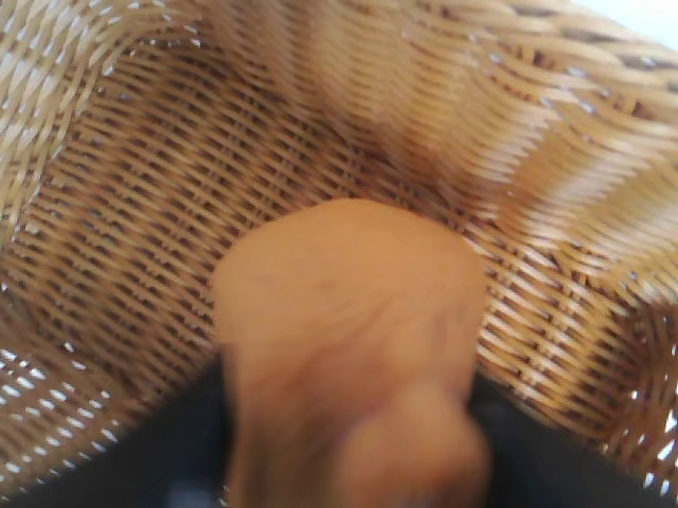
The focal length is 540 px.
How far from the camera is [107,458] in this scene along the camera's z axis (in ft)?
0.277

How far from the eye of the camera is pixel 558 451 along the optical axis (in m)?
0.091
